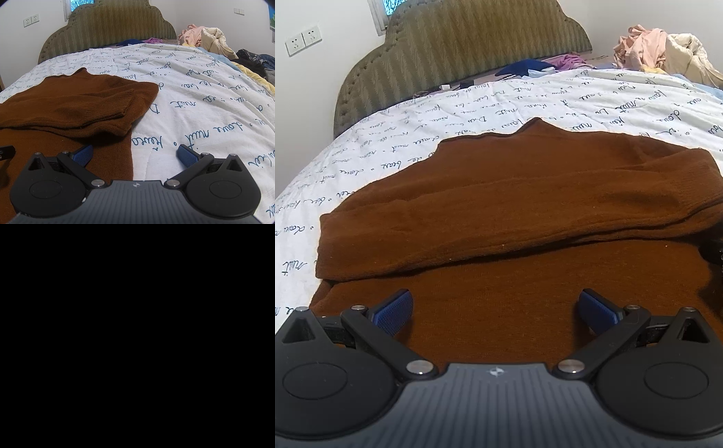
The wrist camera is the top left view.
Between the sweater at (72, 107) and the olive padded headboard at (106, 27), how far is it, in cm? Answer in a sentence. Measured in 3D, the distance from the olive padded headboard at (106, 27) to the sweater at (72, 107) is 142.1 centimetres.
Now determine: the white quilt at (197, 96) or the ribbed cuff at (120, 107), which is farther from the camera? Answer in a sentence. Of the two, the white quilt at (197, 96) and the ribbed cuff at (120, 107), the farther is the white quilt.
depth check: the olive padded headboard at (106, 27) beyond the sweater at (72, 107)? Yes.
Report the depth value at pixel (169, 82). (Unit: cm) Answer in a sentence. Seen from the camera, pixel (169, 82) lies at a depth of 25.4 centimetres.
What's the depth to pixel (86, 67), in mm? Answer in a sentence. From the viewpoint of this photo, pixel (86, 67) is 412 millimetres away.
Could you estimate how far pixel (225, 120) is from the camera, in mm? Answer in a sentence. From the lens, pixel (225, 120) is about 151 millimetres away.
